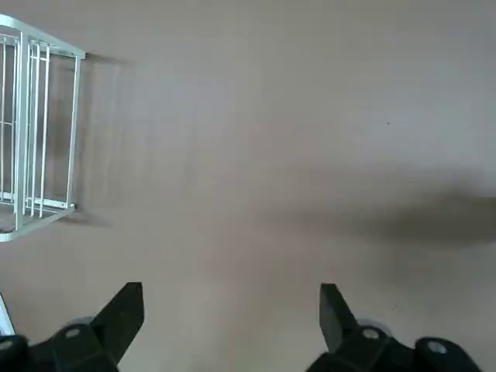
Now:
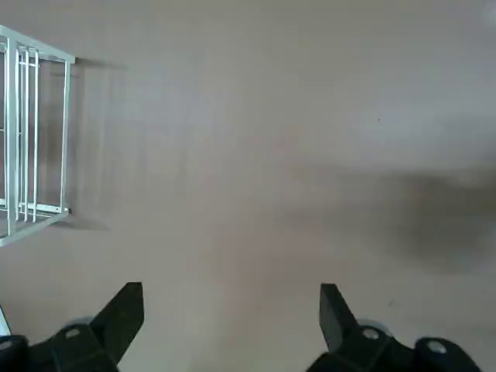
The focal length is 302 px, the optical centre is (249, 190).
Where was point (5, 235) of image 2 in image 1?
[13, 229]
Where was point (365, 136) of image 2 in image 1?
[375, 140]
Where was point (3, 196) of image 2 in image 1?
[9, 190]
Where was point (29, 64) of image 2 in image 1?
[40, 58]
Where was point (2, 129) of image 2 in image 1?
[11, 122]
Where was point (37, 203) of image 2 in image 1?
[44, 198]
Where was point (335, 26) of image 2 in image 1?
[349, 28]
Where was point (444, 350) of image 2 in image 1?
on the gripper
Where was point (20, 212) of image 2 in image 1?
[27, 207]
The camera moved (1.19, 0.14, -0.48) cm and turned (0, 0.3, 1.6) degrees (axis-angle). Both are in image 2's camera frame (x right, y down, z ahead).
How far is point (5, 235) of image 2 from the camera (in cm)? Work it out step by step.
Same point in image 1: (13, 229)
Lens distortion: small
With the camera's turn undone = (13, 229) rotated by (0, -0.3, -1.6) degrees = (12, 236)
Shift in x = 12 - 5 = 7 px, too small to triangulate
Depth by eye ≈ 46.9 cm
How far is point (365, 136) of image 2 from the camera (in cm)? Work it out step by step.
Same point in image 1: (375, 140)
Lens distortion: small
With the camera's turn undone = (375, 140) rotated by (0, -0.3, -1.6) degrees = (372, 137)
Shift in x = 372 - 365 = 7 px, too small to triangulate
Depth by eye ≈ 59.2 cm
